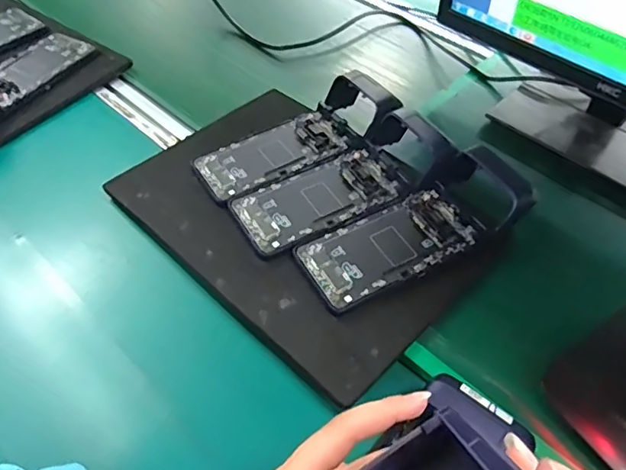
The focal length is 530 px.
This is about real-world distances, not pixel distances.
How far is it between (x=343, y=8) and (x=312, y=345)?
700 millimetres

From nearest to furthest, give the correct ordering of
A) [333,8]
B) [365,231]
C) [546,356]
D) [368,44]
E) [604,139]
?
[546,356] < [365,231] < [604,139] < [368,44] < [333,8]

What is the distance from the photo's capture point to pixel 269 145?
22.54 inches

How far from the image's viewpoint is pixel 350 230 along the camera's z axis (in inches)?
19.31

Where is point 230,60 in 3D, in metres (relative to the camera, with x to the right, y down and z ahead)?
(-0.121, -0.254, 0.771)

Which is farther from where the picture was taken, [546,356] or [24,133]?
[24,133]

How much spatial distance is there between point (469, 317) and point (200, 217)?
0.873 ft

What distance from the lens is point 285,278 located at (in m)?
0.464

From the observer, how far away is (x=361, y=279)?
0.454m

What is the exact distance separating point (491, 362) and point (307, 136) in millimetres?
298

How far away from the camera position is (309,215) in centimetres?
50.1

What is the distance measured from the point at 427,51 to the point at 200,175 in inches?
18.24

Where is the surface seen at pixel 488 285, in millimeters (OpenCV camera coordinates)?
(156, 45, 469)

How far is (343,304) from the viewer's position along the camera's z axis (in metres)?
0.442

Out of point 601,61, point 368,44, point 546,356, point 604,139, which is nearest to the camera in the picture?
point 546,356

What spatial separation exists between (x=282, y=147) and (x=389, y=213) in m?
0.142

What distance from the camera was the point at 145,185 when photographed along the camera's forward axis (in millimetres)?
545

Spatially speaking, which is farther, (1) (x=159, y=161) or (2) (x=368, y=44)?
(2) (x=368, y=44)

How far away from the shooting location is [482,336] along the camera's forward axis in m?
0.439

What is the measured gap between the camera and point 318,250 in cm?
47.4

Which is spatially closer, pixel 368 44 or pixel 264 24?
pixel 368 44

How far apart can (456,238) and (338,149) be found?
0.528ft

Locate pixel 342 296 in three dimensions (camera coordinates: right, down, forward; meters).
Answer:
(0.025, 0.052, 0.444)
